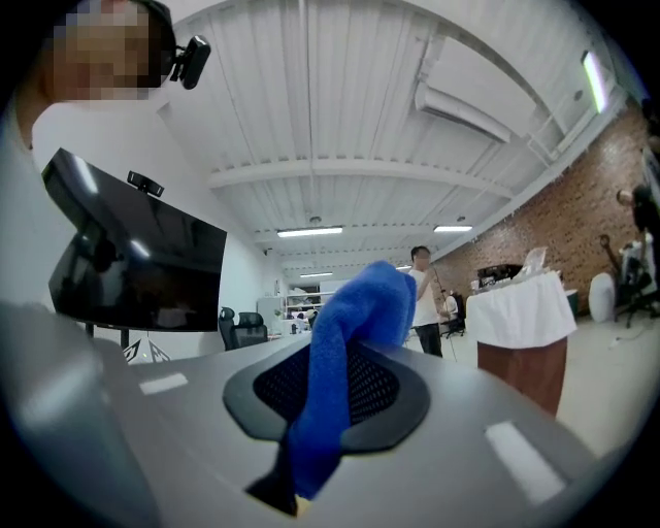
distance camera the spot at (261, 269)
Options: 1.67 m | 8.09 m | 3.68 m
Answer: 3.68 m
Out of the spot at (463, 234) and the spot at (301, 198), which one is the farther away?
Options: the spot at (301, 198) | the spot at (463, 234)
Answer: the spot at (463, 234)
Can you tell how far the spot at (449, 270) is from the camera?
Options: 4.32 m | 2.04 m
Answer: 4.32 m
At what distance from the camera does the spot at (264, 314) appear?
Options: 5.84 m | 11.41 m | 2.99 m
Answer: 2.99 m
